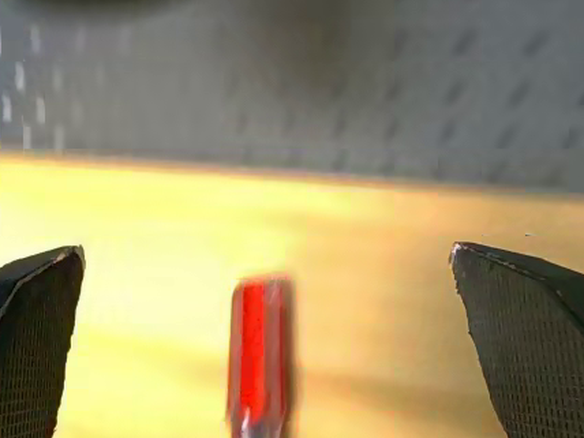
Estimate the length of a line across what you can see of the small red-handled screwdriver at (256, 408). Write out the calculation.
Real size ≈ 2.5 cm
Opposite edges: (226, 407), (289, 410)
Size in the image = √((289 - 226)² + (410 - 407)²) = 63 px
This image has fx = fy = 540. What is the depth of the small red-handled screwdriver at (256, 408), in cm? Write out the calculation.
Depth = focal length · real size / size in the image = 540 · 2.5 / 63 = 21.4 cm
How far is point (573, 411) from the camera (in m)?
0.069
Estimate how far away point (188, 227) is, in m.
0.276
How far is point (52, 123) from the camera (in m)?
0.337
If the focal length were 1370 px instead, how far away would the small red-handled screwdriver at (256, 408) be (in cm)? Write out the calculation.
Depth = focal length · real size / size in the image = 1370 · 2.5 / 63 = 54.4 cm
